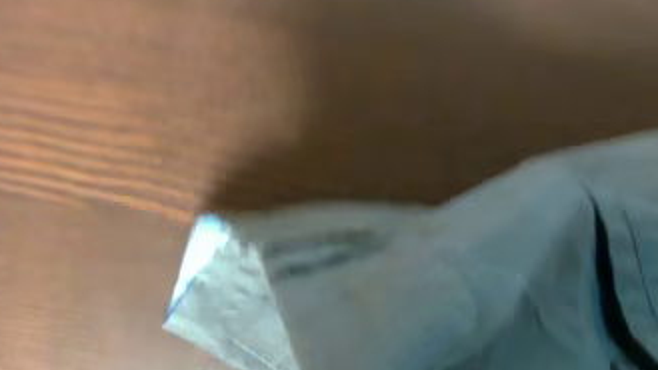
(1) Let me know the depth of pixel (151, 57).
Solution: 45.6 cm
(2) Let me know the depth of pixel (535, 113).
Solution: 47.0 cm
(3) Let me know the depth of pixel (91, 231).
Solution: 43.4 cm
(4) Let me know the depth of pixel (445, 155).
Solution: 46.0 cm
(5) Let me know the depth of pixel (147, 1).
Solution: 46.2 cm
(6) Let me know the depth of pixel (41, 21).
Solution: 45.4 cm
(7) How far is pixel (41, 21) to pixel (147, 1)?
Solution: 7.2 cm
